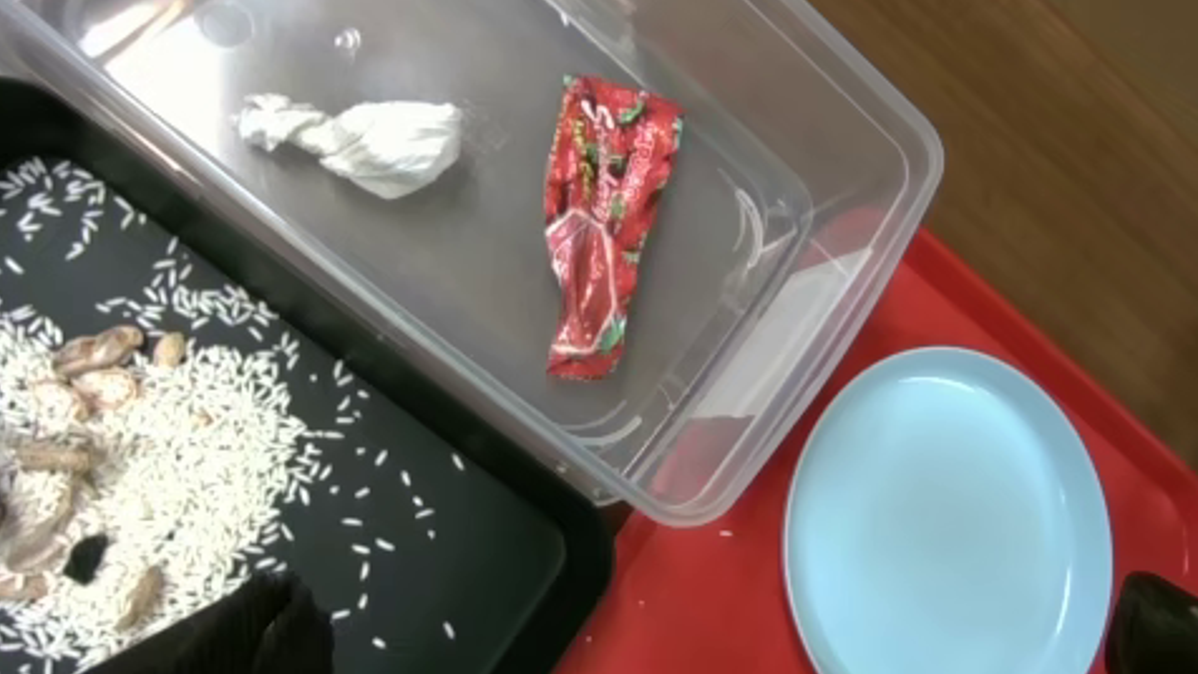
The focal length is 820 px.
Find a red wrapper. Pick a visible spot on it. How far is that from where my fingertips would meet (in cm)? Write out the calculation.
Where the fingertips would meet: at (710, 615), depth ≈ 9.5 cm
Red wrapper: at (620, 127), depth ≈ 36.3 cm
Forward = object depth - fingertip depth = 36.3 - 9.5 = 26.8 cm
Right of the fingertips ≈ -4.3 cm
Down from the fingertips ≈ -12.2 cm
Distance = √(forward² + right² + down²) = √(26.8² + (-4.3)² + (-12.2)²) = 29.8 cm
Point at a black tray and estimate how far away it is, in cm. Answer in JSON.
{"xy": [507, 577], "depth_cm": 31.8}
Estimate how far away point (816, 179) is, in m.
0.386
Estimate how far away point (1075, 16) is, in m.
0.518
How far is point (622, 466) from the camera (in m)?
0.341
